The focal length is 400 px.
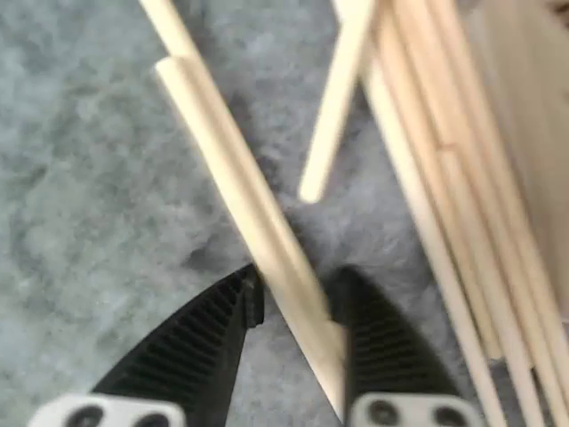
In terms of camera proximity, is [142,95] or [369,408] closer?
[369,408]

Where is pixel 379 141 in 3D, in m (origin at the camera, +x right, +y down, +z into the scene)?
(0.030, -0.021, 0.122)

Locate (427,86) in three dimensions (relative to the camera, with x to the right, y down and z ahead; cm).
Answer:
(4.1, -3.5, 11.4)

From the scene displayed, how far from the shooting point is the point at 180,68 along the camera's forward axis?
107 millimetres

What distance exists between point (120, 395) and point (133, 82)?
79mm

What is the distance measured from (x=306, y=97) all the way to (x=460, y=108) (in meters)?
0.044

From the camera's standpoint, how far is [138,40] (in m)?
0.108

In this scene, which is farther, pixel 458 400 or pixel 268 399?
pixel 268 399

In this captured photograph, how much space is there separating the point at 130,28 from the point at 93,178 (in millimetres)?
44

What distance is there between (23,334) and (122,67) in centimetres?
9.9

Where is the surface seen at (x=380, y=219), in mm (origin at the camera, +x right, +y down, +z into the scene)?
(32, 3, 131)

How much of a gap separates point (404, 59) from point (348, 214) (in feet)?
0.159

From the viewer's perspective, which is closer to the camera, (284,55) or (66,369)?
(284,55)

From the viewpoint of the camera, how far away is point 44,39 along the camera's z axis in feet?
0.348

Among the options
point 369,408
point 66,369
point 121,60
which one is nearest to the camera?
point 369,408

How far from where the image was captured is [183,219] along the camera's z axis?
127mm

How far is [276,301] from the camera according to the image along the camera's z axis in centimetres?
13.5

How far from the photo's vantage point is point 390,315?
0.106m

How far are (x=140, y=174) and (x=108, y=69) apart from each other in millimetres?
30

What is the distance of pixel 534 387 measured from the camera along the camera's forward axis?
152 mm

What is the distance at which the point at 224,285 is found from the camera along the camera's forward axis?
115 mm

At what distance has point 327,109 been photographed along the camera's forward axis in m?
0.111

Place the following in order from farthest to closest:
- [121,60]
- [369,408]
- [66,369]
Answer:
[66,369]
[121,60]
[369,408]
